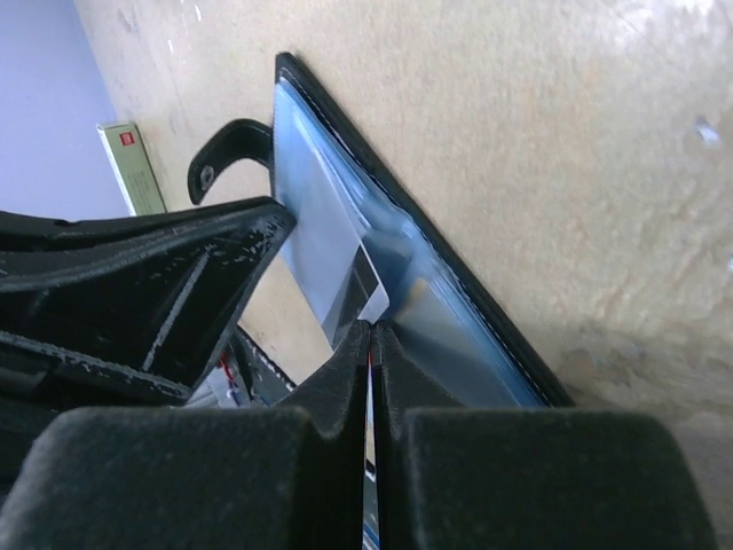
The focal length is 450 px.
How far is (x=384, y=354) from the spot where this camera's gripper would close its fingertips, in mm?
41

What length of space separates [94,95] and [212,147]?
577 mm

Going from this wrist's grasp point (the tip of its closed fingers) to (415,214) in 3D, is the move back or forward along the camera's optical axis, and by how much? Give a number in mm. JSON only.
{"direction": "back", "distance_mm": 26}

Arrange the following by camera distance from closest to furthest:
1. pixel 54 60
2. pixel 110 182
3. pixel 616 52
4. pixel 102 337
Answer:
pixel 616 52 → pixel 102 337 → pixel 54 60 → pixel 110 182

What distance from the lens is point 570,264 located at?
9.0 centimetres

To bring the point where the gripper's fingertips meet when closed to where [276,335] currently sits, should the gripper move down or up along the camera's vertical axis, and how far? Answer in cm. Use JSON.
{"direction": "down", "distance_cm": 2.2}

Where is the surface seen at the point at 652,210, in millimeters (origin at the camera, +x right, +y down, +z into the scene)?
(46, -12, 73)

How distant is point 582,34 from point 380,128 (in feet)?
0.207

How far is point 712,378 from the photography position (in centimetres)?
7.5

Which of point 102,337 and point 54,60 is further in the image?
point 54,60

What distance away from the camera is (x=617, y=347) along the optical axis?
8.8cm

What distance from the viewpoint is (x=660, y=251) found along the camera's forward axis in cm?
7.5

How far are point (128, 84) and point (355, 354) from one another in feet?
1.482

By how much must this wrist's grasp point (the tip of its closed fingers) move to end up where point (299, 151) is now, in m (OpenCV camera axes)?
(-0.025, -0.061, 0.006)

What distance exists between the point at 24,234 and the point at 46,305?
2.9 centimetres

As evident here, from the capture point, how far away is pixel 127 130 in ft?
1.578

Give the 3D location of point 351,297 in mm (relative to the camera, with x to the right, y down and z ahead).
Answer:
(-8, 6, 164)

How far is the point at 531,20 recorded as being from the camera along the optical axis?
7.8 cm

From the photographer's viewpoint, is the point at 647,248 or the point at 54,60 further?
the point at 54,60

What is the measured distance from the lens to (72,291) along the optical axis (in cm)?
14.5

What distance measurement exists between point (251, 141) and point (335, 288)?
0.073 meters

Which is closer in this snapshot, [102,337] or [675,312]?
[675,312]

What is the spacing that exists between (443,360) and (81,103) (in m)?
0.687

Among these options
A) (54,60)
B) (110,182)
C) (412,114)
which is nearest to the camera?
(412,114)

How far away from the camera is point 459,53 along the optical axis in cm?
9.4

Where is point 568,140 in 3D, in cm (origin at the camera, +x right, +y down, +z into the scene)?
(3.5, -2.5, 8.1)

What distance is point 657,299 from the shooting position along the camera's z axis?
0.255 feet
